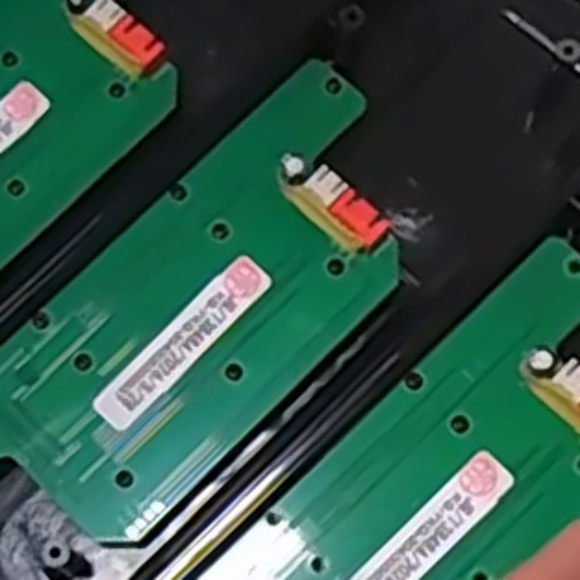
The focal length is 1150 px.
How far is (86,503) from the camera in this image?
0.247 m

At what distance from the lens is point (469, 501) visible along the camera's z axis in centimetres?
24.7

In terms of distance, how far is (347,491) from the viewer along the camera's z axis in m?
0.249

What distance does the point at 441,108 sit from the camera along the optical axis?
291 mm

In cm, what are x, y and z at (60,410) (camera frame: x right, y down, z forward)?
(-5.1, 2.7, 25.4)

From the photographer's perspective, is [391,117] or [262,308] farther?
[391,117]

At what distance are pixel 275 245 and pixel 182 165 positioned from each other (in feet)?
0.099

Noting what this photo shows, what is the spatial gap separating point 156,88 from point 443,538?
0.413 feet

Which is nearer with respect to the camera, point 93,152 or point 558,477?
point 558,477

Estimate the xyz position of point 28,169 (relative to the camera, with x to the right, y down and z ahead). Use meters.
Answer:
(-0.062, -0.028, 0.273)

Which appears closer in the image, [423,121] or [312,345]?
[312,345]

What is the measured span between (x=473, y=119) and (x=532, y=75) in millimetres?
18

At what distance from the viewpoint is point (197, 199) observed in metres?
0.272

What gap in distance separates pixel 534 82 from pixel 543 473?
100mm

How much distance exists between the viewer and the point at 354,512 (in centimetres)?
24.7

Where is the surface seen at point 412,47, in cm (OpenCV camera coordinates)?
(3.0, -6.0, 29.4)

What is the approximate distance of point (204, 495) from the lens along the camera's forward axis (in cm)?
26.0

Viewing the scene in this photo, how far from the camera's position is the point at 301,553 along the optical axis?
24.4cm

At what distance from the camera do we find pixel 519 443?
251mm

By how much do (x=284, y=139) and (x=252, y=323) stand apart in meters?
0.046

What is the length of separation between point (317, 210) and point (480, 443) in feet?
0.212
